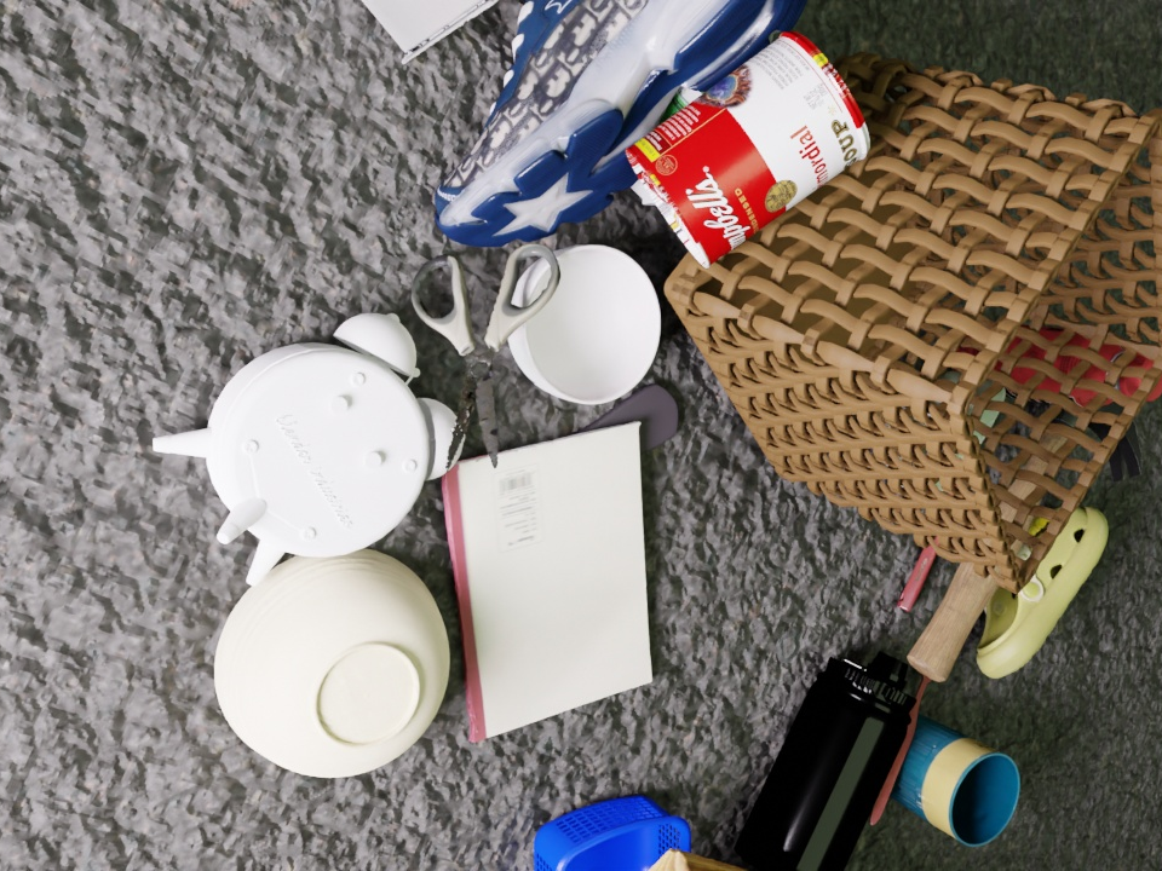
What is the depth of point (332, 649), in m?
0.660
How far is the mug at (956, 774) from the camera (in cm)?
97.4
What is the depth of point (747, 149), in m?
0.614
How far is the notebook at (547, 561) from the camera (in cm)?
78.9
